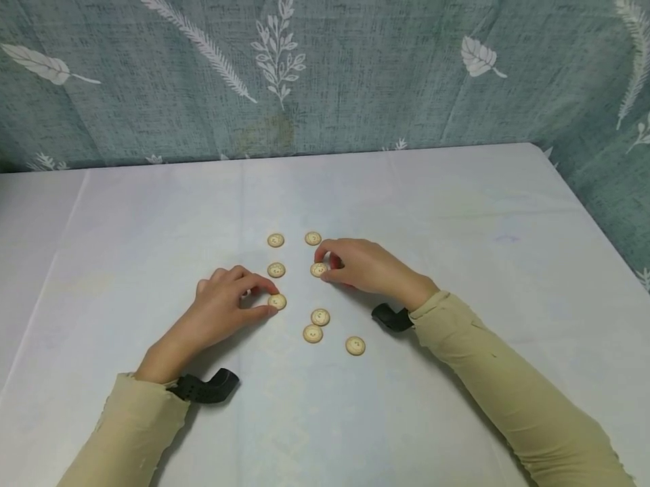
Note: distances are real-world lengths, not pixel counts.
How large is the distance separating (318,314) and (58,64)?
1.698 feet

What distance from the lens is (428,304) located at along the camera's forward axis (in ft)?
1.14

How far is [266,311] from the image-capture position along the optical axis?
41.3 cm

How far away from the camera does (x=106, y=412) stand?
0.30 meters

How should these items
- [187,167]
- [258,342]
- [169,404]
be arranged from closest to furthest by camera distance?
[169,404] → [258,342] → [187,167]

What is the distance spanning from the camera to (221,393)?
1.149 feet

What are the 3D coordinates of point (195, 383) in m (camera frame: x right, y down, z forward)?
(-0.137, 0.164, 0.341)

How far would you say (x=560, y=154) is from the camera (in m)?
0.62

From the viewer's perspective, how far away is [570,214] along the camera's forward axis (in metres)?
0.54

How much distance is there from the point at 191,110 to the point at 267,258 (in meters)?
0.29

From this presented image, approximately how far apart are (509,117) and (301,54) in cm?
38.6

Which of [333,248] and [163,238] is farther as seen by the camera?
[163,238]

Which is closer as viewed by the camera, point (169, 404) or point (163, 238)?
point (169, 404)

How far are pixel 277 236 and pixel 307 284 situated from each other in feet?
0.31

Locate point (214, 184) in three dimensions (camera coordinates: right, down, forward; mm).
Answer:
(-183, -109, 534)

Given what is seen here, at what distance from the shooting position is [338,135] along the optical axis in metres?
0.58

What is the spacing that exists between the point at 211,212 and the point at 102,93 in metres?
0.25

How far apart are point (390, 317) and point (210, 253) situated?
265 mm

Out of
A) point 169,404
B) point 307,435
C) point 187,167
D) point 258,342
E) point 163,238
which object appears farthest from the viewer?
point 187,167

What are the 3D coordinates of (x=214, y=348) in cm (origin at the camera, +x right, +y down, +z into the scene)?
(-13.7, 14.5, 40.1)

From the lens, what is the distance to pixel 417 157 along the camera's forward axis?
610 mm

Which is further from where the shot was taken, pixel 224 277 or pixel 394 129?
pixel 394 129

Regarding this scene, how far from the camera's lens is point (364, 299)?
0.45m
